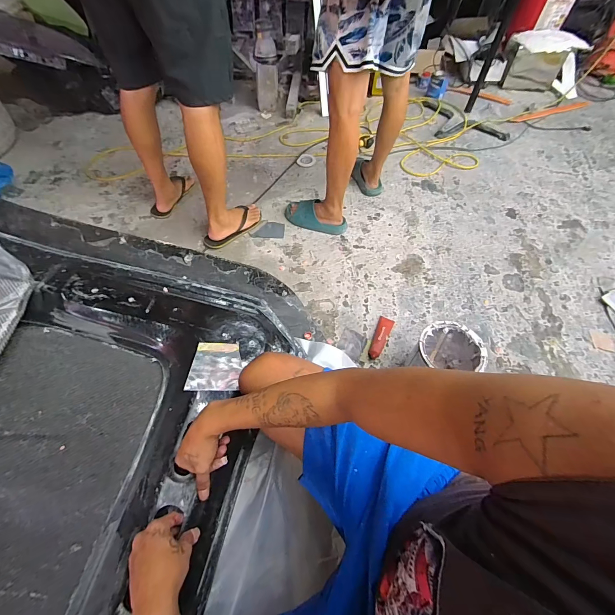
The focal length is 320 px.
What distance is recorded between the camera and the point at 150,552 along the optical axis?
1.365 feet

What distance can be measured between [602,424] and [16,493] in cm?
76.7

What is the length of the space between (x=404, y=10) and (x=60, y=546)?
136.6 cm

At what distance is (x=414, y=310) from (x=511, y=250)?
50.3cm

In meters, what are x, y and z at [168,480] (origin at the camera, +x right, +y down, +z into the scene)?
(-0.228, 0.284, 0.526)

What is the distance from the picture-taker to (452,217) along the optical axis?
1.348 metres

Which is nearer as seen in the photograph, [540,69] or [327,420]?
[327,420]

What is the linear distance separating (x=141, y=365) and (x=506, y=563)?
2.153ft

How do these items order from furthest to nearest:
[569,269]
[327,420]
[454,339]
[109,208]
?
[109,208] > [569,269] > [454,339] > [327,420]

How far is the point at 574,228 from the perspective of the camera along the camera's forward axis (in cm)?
130.5

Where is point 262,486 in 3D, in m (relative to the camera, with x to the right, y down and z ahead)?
(-0.082, 0.326, 0.586)

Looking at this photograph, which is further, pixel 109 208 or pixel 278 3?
pixel 278 3

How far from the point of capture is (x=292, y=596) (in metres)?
0.540

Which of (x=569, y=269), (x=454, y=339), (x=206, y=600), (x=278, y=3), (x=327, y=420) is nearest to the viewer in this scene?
(x=327, y=420)

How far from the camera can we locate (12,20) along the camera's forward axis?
1.160 meters

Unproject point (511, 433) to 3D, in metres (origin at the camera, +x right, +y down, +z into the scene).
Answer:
(0.127, 0.079, 0.200)

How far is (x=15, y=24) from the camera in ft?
3.828

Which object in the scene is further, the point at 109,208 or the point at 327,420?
the point at 109,208

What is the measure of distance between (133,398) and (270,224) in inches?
34.31

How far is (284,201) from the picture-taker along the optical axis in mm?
1400

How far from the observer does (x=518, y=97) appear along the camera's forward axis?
183.8 cm

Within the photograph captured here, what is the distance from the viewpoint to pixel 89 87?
1.702m

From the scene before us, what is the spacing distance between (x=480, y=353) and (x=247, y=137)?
1516 mm
